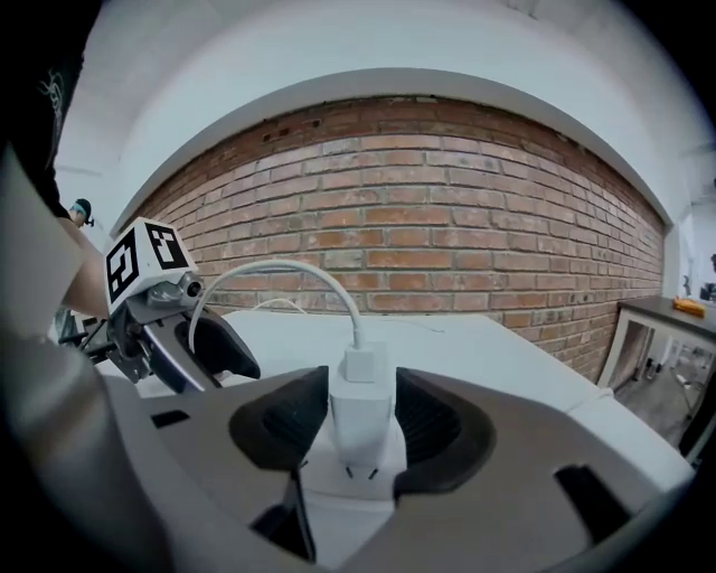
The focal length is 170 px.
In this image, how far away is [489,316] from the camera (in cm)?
42.7

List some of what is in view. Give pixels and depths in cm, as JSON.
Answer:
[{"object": "charger", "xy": [360, 421], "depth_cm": 7.3}]

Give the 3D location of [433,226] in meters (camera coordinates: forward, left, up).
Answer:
(0.424, -0.200, 0.163)

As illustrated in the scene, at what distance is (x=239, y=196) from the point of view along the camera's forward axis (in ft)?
1.63

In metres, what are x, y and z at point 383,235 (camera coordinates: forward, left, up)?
(0.446, -0.063, 0.138)

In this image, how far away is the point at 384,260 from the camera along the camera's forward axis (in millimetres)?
453

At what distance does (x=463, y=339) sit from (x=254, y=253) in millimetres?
638

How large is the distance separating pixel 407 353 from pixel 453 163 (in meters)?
0.52

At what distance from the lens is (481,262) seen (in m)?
0.41

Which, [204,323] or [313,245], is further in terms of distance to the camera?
[313,245]

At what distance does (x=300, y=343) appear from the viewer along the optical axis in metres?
0.32

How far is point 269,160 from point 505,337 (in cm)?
84.1

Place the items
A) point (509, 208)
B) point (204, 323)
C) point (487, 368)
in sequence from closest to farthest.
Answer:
point (204, 323)
point (487, 368)
point (509, 208)

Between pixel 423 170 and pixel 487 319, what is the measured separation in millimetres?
447

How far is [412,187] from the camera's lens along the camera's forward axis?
0.42m

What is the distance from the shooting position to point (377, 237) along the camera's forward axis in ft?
1.47

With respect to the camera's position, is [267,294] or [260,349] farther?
[267,294]

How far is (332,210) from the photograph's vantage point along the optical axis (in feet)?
1.50
